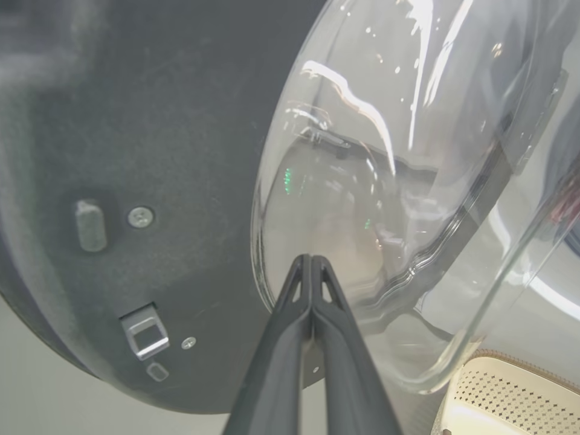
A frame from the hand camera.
<question>point (567,388) vs point (34,365), which is further away</question>
<answer>Point (34,365).</answer>
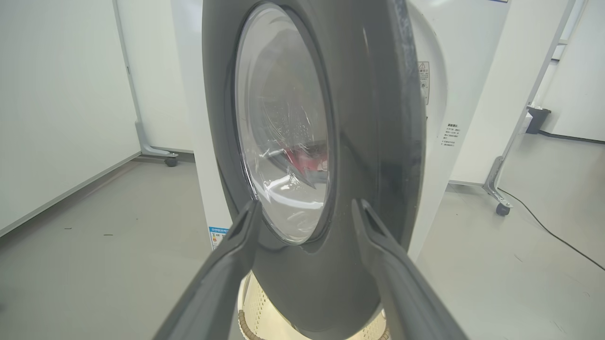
<question>point (44,204) vs point (186,149), which is further away</question>
<answer>Point (186,149).</answer>
